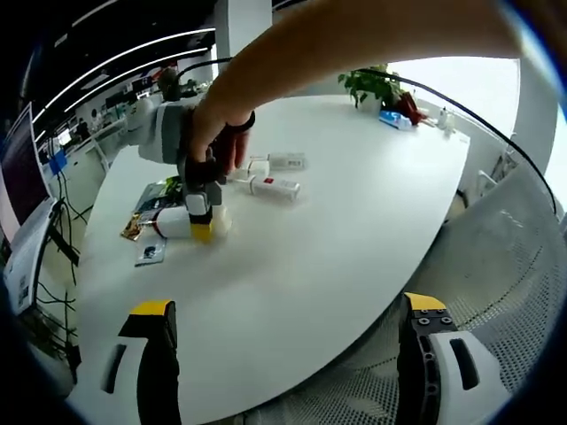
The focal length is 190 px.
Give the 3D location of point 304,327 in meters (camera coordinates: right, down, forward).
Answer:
(0.018, 0.122, 0.174)

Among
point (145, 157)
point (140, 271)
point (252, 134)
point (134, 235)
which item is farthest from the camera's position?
point (252, 134)

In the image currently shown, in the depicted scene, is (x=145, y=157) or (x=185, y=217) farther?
(x=185, y=217)

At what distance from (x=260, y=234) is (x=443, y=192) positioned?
0.436 metres

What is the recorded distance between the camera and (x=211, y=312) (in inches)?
7.21

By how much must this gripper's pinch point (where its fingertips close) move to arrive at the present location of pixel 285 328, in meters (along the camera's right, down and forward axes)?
(0.001, 0.072, 0.049)

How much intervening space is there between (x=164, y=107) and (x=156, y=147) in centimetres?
4.2

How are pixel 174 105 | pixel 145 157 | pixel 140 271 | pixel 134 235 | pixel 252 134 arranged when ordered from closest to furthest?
pixel 174 105 < pixel 145 157 < pixel 140 271 < pixel 134 235 < pixel 252 134

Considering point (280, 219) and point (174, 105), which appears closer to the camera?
point (174, 105)

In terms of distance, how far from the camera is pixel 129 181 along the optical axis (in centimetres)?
41.7

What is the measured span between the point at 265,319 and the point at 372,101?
106.9cm

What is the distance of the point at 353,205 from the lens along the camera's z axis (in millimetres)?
311

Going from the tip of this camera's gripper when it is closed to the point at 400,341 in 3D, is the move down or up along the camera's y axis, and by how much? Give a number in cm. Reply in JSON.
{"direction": "down", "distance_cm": 2.1}

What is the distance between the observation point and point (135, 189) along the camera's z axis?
14.90 inches

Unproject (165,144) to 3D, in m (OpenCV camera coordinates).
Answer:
(-0.121, -0.067, 0.148)

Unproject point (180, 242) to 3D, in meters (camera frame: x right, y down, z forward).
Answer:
(-0.168, 0.046, 0.258)

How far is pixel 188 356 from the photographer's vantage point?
0.139m

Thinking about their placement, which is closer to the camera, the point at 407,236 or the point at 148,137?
the point at 148,137

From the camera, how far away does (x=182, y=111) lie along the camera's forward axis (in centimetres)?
13.7

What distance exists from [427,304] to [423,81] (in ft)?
8.416

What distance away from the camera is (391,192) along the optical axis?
338 mm

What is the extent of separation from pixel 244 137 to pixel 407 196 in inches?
12.84

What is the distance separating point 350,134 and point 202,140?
1.803 feet

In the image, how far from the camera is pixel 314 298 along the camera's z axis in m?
0.198

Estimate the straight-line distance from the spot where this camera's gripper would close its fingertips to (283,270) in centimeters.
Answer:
10.4

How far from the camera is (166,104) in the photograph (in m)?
0.134

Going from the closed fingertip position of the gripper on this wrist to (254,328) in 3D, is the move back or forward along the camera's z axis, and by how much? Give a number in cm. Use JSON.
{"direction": "forward", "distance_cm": 4.8}
